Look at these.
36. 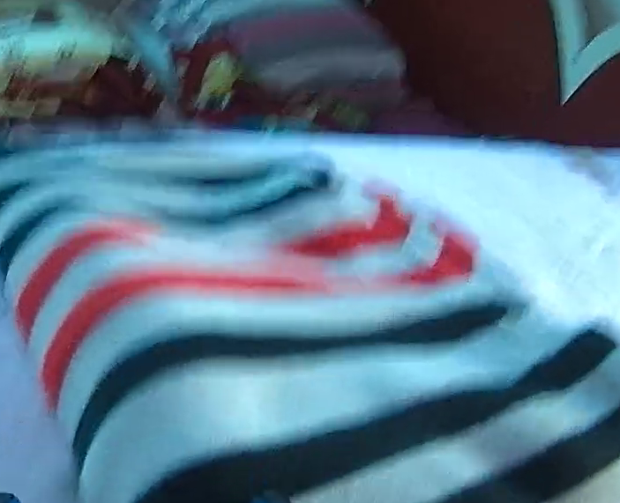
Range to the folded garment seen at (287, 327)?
20.9 cm

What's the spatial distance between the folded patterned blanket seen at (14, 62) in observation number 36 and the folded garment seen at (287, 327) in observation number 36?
105.1 cm

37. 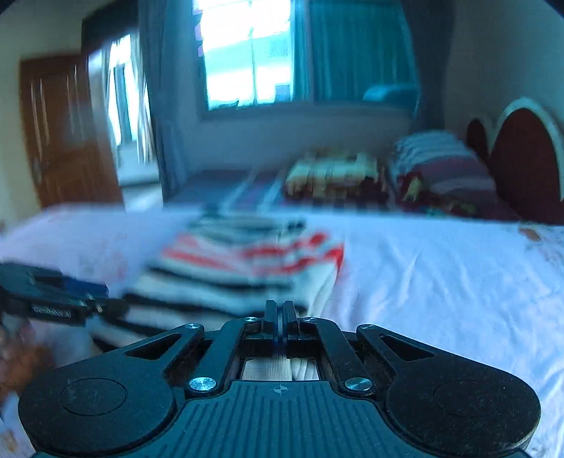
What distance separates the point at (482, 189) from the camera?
99.5 cm

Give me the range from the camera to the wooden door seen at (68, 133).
167.7 cm

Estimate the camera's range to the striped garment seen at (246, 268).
26.9 cm

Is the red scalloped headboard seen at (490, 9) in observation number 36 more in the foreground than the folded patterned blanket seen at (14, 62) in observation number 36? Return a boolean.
false

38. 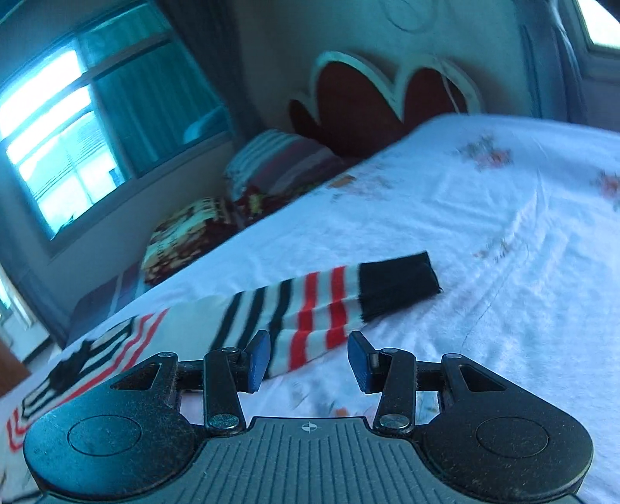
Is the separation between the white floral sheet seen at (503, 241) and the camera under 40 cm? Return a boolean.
true

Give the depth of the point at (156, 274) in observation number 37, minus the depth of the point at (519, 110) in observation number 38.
-39.9 cm

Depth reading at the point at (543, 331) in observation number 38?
17.4 cm

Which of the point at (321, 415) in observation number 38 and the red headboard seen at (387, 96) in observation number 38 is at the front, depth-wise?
the point at (321, 415) in observation number 38

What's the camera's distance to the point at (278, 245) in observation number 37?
31.0 cm

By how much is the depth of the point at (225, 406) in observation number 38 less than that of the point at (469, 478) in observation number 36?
10.7 cm

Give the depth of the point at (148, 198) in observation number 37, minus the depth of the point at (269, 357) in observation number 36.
276.9 cm

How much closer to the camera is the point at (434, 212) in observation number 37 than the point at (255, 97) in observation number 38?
63.3 cm

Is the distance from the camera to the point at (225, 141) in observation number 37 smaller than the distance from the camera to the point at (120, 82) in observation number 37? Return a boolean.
true

